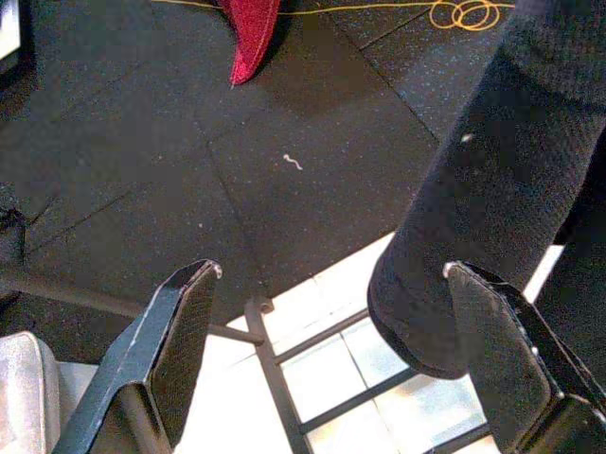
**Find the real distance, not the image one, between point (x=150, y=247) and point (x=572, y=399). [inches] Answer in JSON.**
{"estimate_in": 36.9}

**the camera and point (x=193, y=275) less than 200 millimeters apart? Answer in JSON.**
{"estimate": true}

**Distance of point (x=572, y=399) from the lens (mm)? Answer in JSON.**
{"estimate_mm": 63}

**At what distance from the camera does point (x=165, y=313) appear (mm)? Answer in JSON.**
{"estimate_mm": 80}

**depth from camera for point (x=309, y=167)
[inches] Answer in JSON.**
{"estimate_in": 34.0}

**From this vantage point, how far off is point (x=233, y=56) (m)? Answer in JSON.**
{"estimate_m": 1.068}

